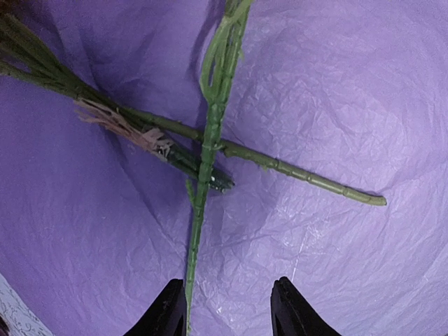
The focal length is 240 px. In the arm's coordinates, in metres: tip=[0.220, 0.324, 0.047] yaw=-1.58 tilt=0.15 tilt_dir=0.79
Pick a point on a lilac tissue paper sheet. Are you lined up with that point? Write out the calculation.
Lilac tissue paper sheet: at (339, 91)
Where the gripper would land: (234, 240)
Offset right in the picture ~ 0.049 m
Offset up in the picture ~ 0.079 m
Picture right, in the arm's axes = (cos(yaw), sin(yaw)) = (cos(-1.58), sin(-1.58)) = (-0.009, -1.000)
Picture up, in the arm's axes = (-sin(yaw), cos(yaw)) = (1.000, -0.009)
Move = offset right * picture right + offset up * picture up = 0.049 * (-0.009, -1.000) + 0.079 * (1.000, -0.009) = (0.079, -0.050) m
New position = tip + move = (0.220, 0.324) + (0.079, -0.050) = (0.299, 0.274) m
Distance to move = sqrt(0.079**2 + (-0.050)**2) = 0.093 m
Lined up (within 0.02 m)? 0.093 >= 0.02, so no
